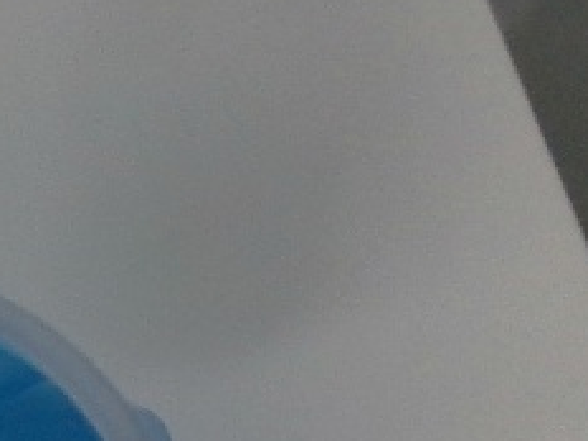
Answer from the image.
Comparing the spot at (69, 394) and the spot at (429, 244), the more distant object is the spot at (429, 244).
The spot at (153, 219) lies at a distance from the spot at (143, 105) of about 24 millimetres.
The depth of the spot at (389, 419) is 224 millimetres.
The spot at (143, 105) is at a depth of 232 millimetres.
The direct distance between the spot at (69, 394) and the spot at (310, 376) works out to 56 millimetres.
The camera sees the spot at (168, 62) at a depth of 234 millimetres.
The picture puts the spot at (310, 376) at a depth of 224 millimetres.
